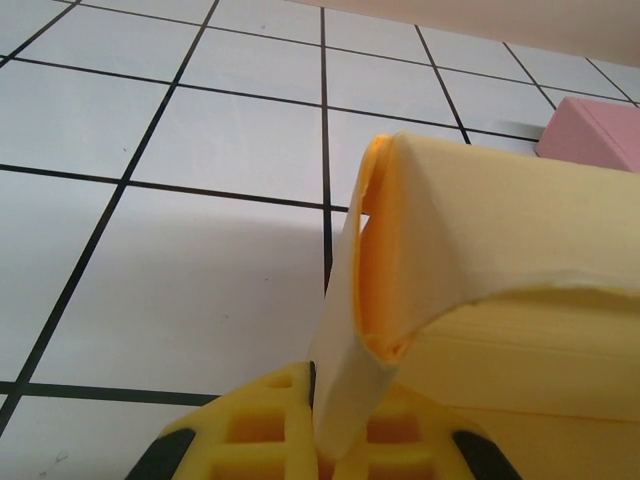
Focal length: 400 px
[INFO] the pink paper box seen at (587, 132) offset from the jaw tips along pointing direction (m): 0.166
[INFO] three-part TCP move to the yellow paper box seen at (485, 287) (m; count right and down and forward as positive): (+0.020, -0.045, -0.027)
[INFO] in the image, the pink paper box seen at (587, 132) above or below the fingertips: above
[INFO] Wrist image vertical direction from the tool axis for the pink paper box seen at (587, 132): up
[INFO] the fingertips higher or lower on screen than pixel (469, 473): higher
